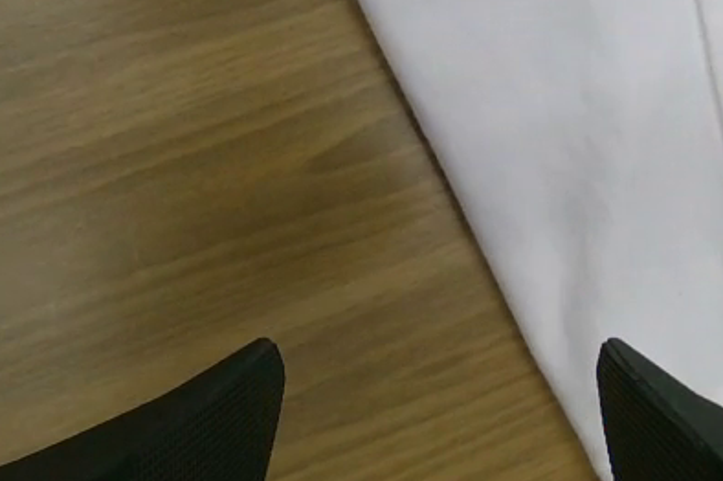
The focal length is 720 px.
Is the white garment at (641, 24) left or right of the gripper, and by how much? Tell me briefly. 5.5 cm right, approximately.
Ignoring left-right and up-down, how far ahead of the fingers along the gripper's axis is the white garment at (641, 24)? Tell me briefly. Close to 9.7 cm.
